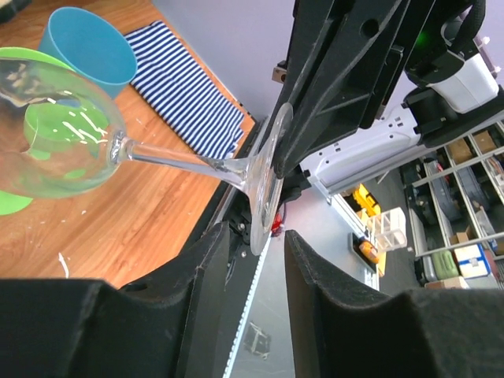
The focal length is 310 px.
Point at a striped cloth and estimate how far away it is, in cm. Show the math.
Position in the image: (170, 80)
Endpoints: (129, 33), (233, 152)
Size in pixels = √((233 − 129)² + (152 − 33)²) = 158 px
True size ≈ 29.0 cm
Depth = focal length × true size ÷ size in pixels = 310 × 29.0 ÷ 158 = 56.9 cm
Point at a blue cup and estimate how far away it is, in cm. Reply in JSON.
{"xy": [79, 38], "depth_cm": 31.7}
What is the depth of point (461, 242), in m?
4.192
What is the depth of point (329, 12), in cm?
14.6
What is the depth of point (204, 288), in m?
0.081
